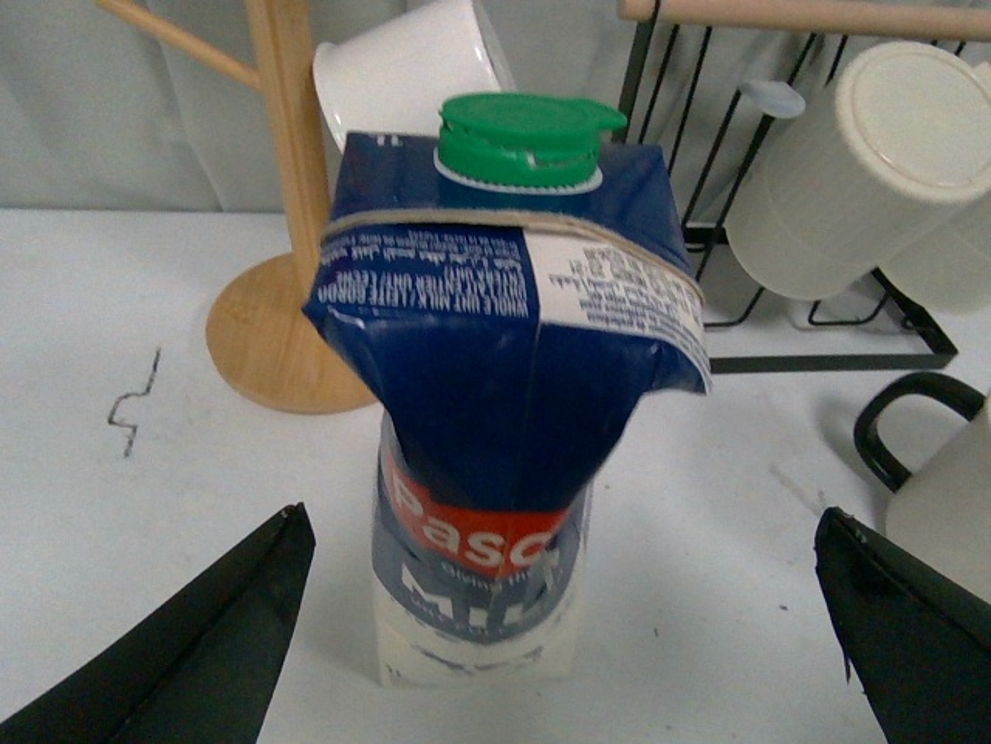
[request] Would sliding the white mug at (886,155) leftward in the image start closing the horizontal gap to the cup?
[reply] yes
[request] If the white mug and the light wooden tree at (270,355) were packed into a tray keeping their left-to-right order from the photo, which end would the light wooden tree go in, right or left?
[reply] left
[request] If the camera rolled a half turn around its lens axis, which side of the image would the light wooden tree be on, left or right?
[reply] right
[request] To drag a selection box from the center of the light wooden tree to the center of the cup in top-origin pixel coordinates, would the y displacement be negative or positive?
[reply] negative
